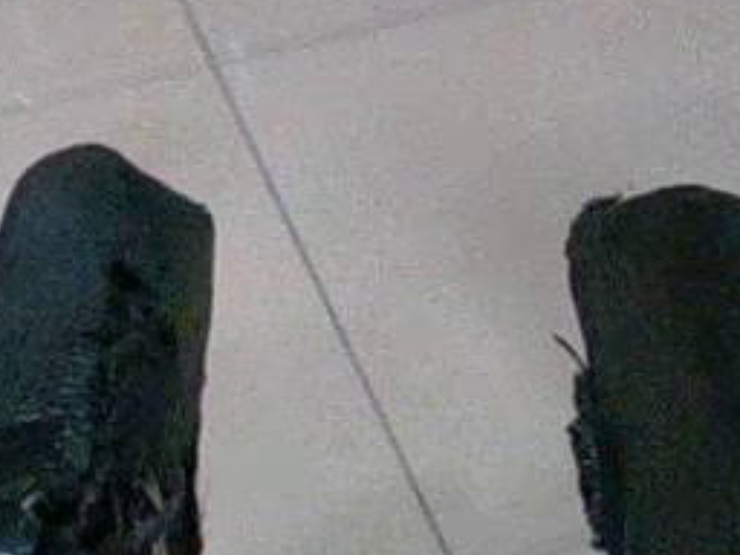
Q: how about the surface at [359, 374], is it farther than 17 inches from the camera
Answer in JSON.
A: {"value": true}
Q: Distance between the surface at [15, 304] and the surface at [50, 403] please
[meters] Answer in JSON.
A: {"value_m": 0.010}
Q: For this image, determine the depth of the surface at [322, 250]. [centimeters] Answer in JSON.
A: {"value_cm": 89.0}
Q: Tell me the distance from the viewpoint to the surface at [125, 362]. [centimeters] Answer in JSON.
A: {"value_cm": 7.0}
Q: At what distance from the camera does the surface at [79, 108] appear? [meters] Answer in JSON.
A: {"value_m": 1.001}
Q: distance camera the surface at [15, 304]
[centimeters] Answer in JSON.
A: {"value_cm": 7.1}
